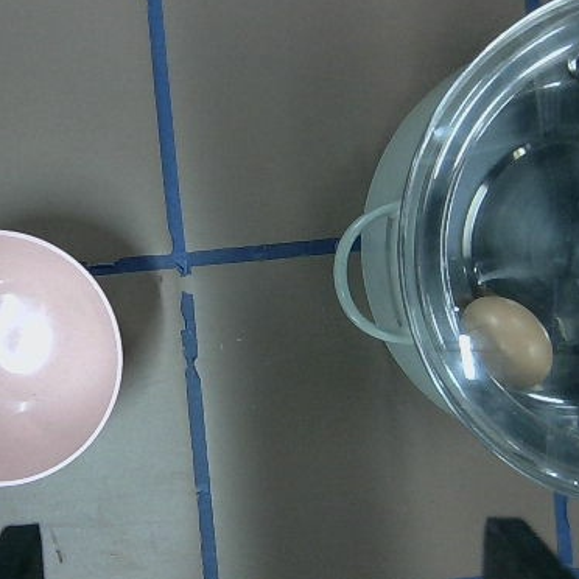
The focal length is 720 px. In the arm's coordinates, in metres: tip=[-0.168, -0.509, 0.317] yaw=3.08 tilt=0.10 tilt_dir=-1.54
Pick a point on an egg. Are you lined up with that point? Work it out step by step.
Egg: pixel (511, 341)
Spot straight below the gripper: (229, 362)
Gap right in the picture ≈ 0.152 m
Gap up in the picture ≈ 0.019 m
Picture right, in the arm's axes = (cos(yaw), sin(yaw)) = (cos(3.08), sin(3.08)) = (-0.998, 0.062)
Picture up, in the arm's axes = (-sin(yaw), cos(yaw)) = (-0.062, -0.998)
Move = gap right × picture right + gap up × picture up = 0.152 × (-0.998, 0.062) + 0.019 × (-0.062, -0.998) = (-0.153, -0.010) m
Target = tip + move = (-0.168, -0.509) + (-0.153, -0.010) = (-0.321, -0.519) m
Length of the move = √((-0.153)² + (-0.010)²) = 0.153 m
Lined up (within 0.02 m)? 0.153 ≥ 0.02, so no
